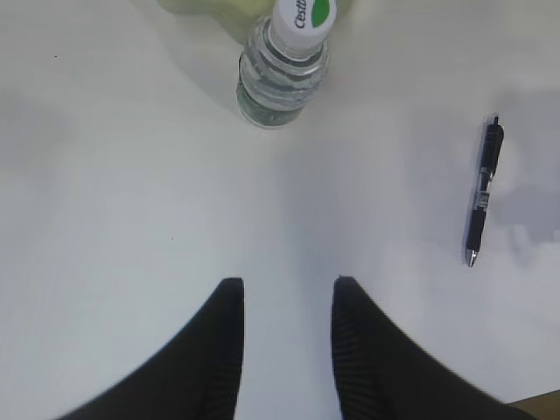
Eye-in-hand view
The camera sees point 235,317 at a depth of 10 cm.
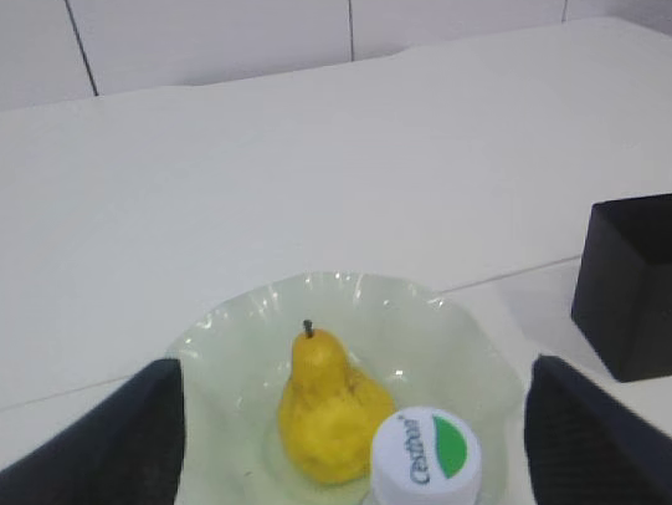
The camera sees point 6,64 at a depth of 86 cm.
